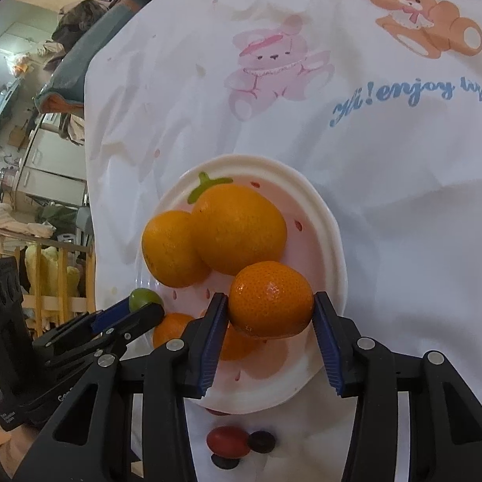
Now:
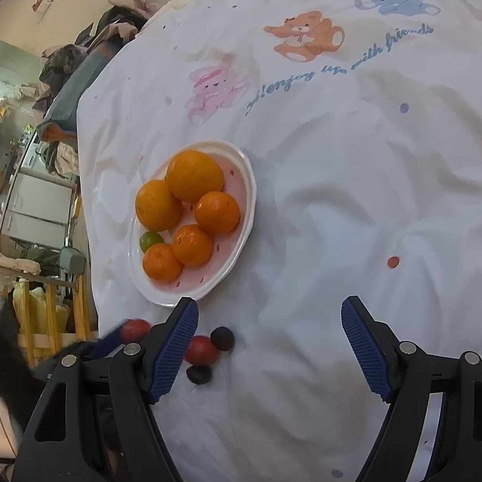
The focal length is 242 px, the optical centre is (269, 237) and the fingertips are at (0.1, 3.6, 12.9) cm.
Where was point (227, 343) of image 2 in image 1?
[266, 446]
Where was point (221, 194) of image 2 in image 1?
[281, 271]
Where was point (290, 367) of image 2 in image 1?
out of view
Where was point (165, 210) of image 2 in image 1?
[186, 270]
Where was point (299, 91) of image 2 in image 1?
[433, 114]
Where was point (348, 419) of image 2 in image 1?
out of view
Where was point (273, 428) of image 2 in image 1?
out of view
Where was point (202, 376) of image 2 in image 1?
[227, 465]
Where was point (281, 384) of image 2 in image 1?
out of view
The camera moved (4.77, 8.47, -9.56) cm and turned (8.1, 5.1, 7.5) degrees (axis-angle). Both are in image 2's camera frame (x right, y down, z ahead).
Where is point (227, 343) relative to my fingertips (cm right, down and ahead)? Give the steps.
Same point in image 1: (266, 446)
Lens distortion: too large to triangulate
Estimated depth ≈ 20.7 cm
Right of the camera ≈ -3.9 cm
Down from the camera ≈ 9.8 cm
Offset = (right, down, depth) - fingertips = (-3.9, 9.8, 20.7) - (0.1, 3.6, 12.9) = (-4.0, 6.2, 7.8) cm
Between the fingers? no
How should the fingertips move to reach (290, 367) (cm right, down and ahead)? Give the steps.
Same point in image 1: out of view, so can't triangulate
Estimated depth ≈ 16.5 cm
Right of the camera ≈ 1.6 cm
Down from the camera ≈ 9.9 cm
Offset = (right, down, depth) - fingertips = (1.6, 9.9, 16.5) - (0.1, 3.6, 12.9) = (1.5, 6.3, 3.6) cm
Between the fingers? no
